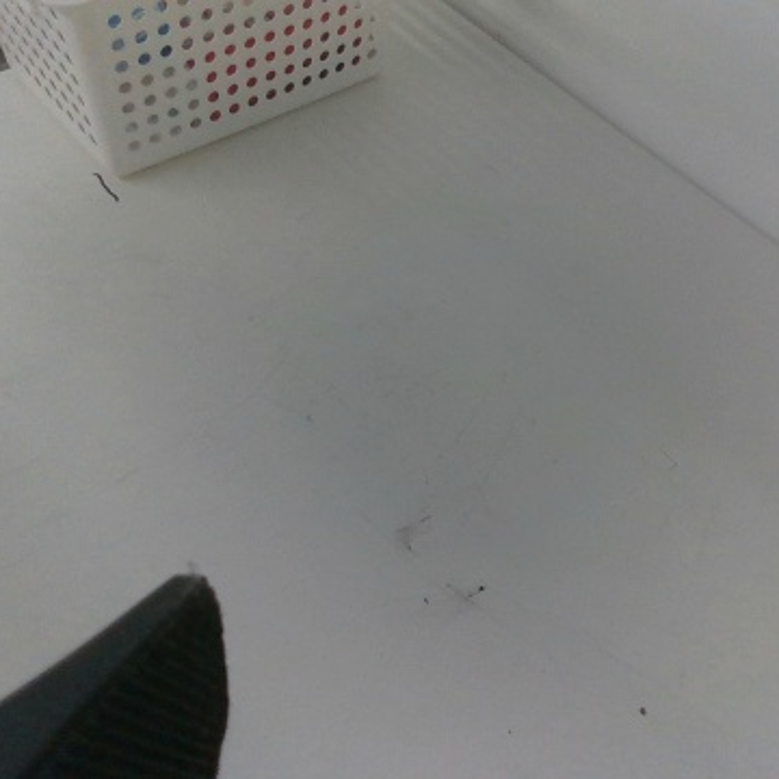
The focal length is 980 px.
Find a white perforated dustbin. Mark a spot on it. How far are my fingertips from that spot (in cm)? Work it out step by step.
Where the fingertips would meet: pixel (518, 658), depth ≈ 11.9 cm
White perforated dustbin: pixel (156, 74), depth ≈ 62.1 cm
Ahead = object depth - fingertip depth = 62.1 - 11.9 = 50.2 cm
Right of the fingertips ≈ -19.8 cm
Down from the fingertips ≈ -23.5 cm
Straight-line distance = √(ahead² + right² + down²) = √(50.2² + (-19.8)² + (-23.5)²) = 58.9 cm
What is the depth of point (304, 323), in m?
0.617
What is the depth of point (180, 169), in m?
0.687
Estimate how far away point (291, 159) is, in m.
0.708
